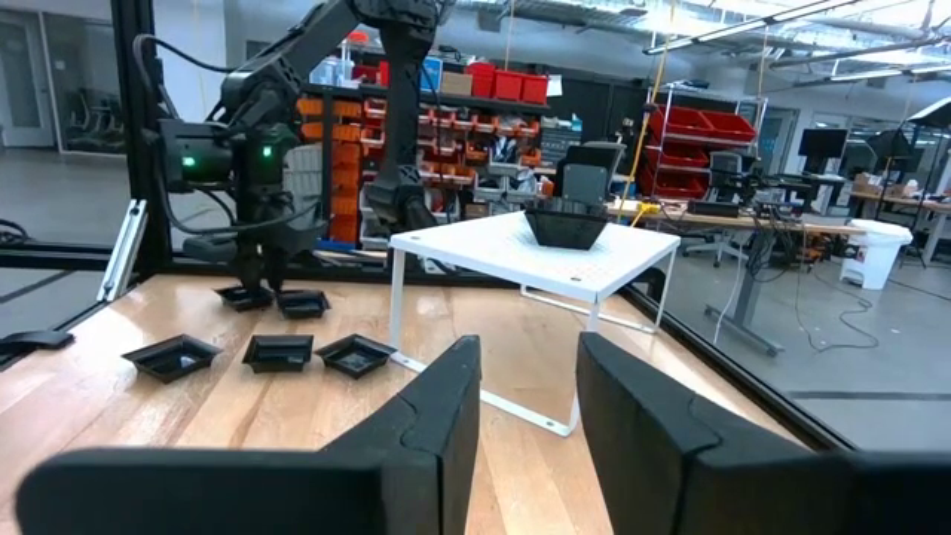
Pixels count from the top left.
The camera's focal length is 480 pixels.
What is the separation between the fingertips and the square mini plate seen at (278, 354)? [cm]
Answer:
43.0 centimeters
